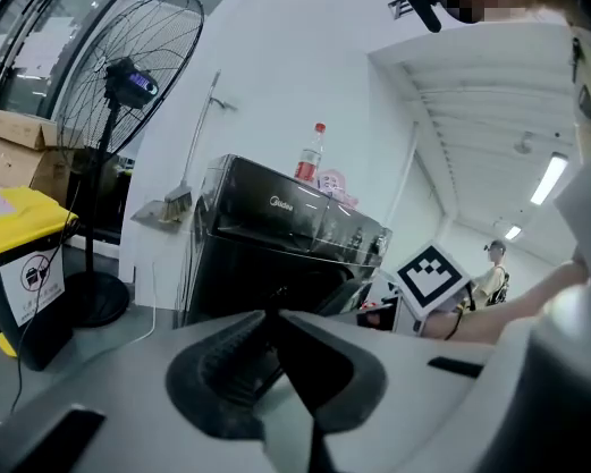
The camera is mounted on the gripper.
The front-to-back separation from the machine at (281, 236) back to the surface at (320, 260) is 7 cm.
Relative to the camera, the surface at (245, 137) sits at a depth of 84 cm.
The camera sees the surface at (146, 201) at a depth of 66 cm.
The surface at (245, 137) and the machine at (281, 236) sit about 80 cm from each other.
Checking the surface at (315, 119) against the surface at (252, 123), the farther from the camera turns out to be the surface at (315, 119).
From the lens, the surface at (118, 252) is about 82 cm away.
